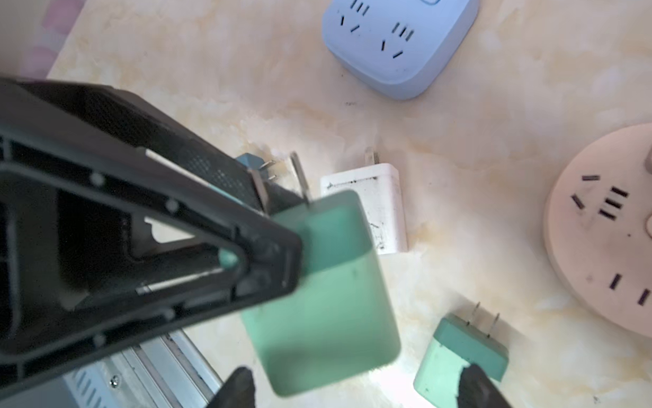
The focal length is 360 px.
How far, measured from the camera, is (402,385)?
24.1 centimetres

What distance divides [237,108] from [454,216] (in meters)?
0.220

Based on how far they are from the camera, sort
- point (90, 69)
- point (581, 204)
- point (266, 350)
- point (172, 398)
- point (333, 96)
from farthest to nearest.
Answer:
point (90, 69) → point (172, 398) → point (333, 96) → point (581, 204) → point (266, 350)

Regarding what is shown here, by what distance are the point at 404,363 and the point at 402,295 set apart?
0.041m

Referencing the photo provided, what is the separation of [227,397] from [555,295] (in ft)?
0.656

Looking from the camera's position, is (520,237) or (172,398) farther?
(172,398)

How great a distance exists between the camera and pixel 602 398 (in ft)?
0.623

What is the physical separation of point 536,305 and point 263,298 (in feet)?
0.631

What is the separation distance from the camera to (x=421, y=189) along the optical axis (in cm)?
25.0

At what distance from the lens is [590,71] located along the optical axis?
8.24 inches

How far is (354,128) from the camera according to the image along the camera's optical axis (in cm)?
28.2

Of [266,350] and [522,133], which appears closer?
[266,350]

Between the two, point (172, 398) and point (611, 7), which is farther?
point (172, 398)

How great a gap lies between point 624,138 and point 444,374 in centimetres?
15.5

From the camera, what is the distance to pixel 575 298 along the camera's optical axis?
20.1 cm

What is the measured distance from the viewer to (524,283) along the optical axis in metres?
0.214

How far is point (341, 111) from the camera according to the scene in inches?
11.38

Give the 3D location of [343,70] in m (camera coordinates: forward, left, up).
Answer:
(0.294, -0.016, 0.105)

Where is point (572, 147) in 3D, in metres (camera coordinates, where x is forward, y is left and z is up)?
(0.209, -0.154, 0.033)

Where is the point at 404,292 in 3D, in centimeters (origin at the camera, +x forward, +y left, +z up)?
(24.7, -5.6, -5.7)

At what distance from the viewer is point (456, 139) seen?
0.796 ft

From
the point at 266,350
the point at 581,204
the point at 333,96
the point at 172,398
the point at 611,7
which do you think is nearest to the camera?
the point at 266,350

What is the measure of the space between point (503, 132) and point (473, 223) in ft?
0.198
